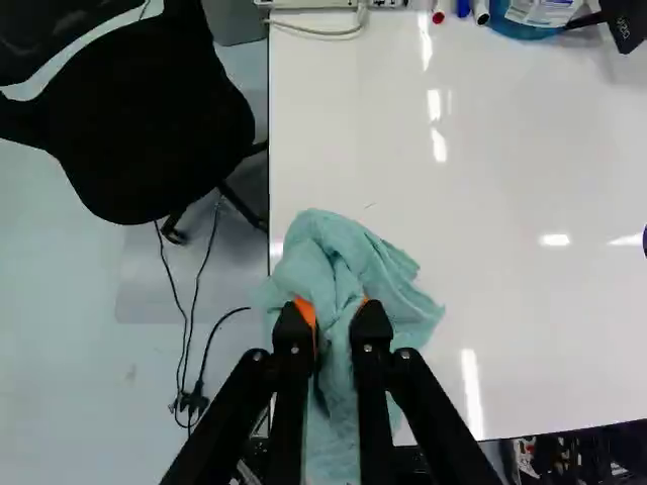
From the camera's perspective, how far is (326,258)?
0.154m

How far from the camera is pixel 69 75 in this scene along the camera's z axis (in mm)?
576

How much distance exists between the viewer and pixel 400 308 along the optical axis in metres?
0.174

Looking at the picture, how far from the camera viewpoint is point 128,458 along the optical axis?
0.934m

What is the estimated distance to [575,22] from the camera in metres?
0.323

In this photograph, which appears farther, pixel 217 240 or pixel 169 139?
pixel 217 240

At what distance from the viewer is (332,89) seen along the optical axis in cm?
32.3

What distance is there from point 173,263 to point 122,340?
381 millimetres

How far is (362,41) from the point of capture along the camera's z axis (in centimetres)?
33.9

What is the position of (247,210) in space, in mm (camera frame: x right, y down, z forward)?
(-348, -171, 1001)

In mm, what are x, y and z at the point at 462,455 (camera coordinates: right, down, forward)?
(45, 70, 82)

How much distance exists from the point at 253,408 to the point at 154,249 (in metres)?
1.242

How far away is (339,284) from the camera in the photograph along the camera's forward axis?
14.9 cm

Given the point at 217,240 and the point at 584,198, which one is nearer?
the point at 584,198

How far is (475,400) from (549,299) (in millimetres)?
141

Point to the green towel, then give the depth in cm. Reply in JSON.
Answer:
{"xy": [350, 254], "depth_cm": 15.7}

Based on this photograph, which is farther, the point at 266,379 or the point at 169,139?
the point at 169,139

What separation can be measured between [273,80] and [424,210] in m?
0.266
